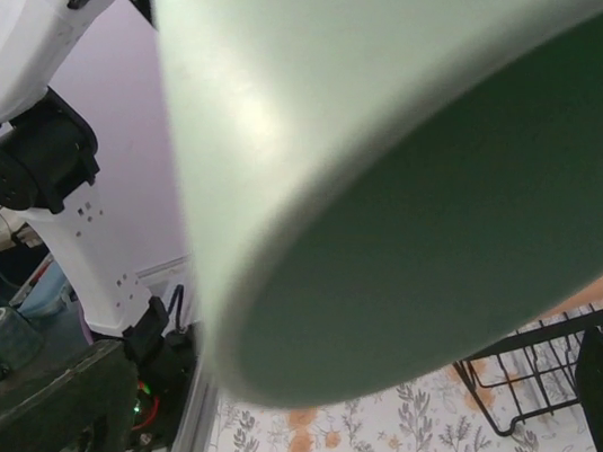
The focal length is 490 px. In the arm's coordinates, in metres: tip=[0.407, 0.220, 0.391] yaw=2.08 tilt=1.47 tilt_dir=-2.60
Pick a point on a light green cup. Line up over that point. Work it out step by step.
Light green cup: at (408, 90)
Going straight down, the gripper lands: below the image
Gap right in the image ≈ 0.024 m
Gap up in the image ≈ -0.027 m (measured in the arm's xy plane; from this camera angle, the point appears above the landing spot)
Image right, in the arm's axes = (cos(yaw), sin(yaw)) = (cos(2.08), sin(2.08)) = (-0.487, 0.873)
Image up, in the arm's axes = (-sin(yaw), cos(yaw)) = (-0.873, -0.487)
Move = gap right × image right + gap up × image up = 0.024 × (-0.487, 0.873) + (-0.027) × (-0.873, -0.487) = (0.012, 0.034) m
Target = tip + move = (0.407, 0.220) + (0.012, 0.034) = (0.419, 0.254) m
Length of the move = √(0.012² + 0.034²) = 0.036 m
Lined up before moving (within 0.02 m)? 0.036 ≥ 0.02, so no
